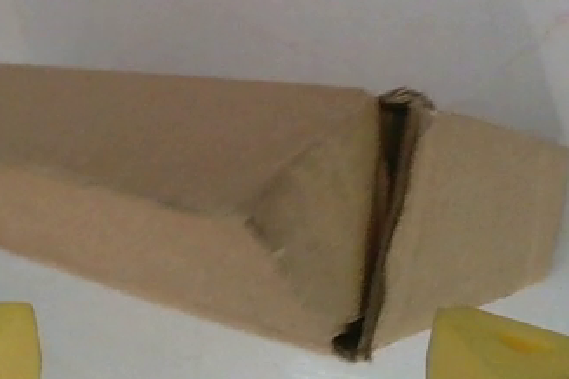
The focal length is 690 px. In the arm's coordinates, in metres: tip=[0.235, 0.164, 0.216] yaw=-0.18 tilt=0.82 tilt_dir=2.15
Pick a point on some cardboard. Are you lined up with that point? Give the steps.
Cardboard: at (291, 212)
Going straight down, the gripper lands at: (428, 267)
Offset right in the image ≈ -0.007 m
Offset up in the image ≈ 0.015 m
Image right, in the arm's axes = (cos(yaw), sin(yaw)) = (cos(-0.18), sin(-0.18)) = (0.984, -0.179)
Image up, in the arm's axes = (-sin(yaw), cos(yaw)) = (0.179, 0.984)
Move = offset right · image right + offset up · image up = -0.007 · (0.984, -0.179) + 0.015 · (0.179, 0.984) = (-0.004, 0.016) m
Target = tip + move = (0.235, 0.164) + (-0.004, 0.016) = (0.231, 0.180) m
Distance to move = √((-0.004)² + 0.016²) = 0.016 m
Lined up (within 0.02 m)? 0.016 < 0.02, so yes
